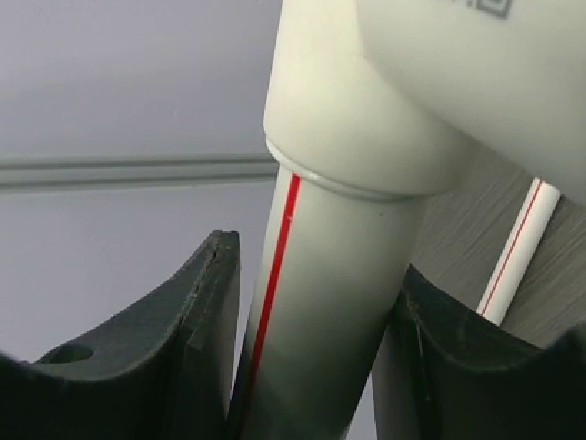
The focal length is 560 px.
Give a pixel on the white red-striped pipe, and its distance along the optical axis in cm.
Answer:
[319,302], 9.7 cm

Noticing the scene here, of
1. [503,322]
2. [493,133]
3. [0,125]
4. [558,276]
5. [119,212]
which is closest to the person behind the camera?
[493,133]

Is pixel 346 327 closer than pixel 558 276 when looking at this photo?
Yes

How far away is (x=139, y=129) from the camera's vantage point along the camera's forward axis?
0.670 metres

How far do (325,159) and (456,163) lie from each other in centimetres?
1.9

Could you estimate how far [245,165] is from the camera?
2.503 ft

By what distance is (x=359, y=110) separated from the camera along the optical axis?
2.98 inches

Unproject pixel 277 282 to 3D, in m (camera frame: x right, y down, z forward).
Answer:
(-0.002, 0.011, 0.099)

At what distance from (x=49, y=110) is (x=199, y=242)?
0.734ft

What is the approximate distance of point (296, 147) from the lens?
0.275 ft

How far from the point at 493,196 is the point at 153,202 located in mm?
400

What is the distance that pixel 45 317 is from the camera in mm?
572

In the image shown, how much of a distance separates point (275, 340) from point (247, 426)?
0.023 meters

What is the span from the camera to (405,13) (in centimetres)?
6.1

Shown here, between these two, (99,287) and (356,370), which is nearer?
(356,370)

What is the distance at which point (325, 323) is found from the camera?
9.9 cm

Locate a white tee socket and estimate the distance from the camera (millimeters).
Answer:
(502,15), 52 millimeters

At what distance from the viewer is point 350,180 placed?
8.2cm

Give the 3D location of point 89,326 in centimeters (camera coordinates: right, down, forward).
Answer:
(-20.4, 10.6, 58.2)
